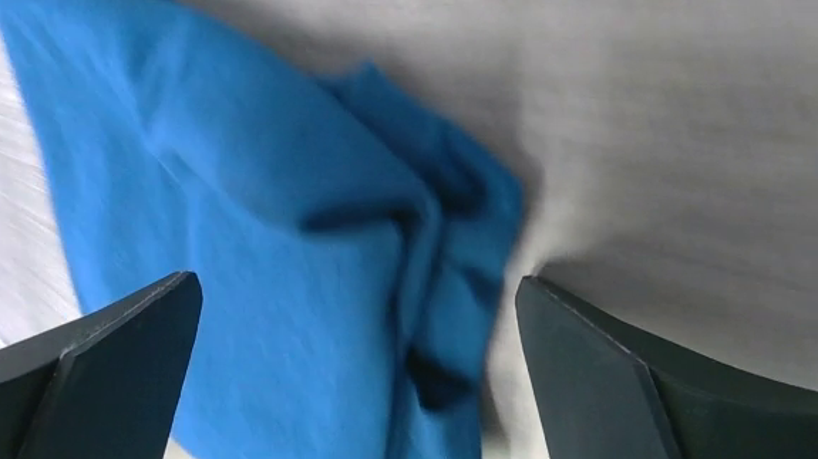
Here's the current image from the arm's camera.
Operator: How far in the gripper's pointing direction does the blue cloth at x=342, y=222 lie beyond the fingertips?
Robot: Around 0.016 meters
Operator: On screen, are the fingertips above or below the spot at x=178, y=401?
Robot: Above
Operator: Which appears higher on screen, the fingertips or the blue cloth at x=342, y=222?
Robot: The blue cloth at x=342, y=222
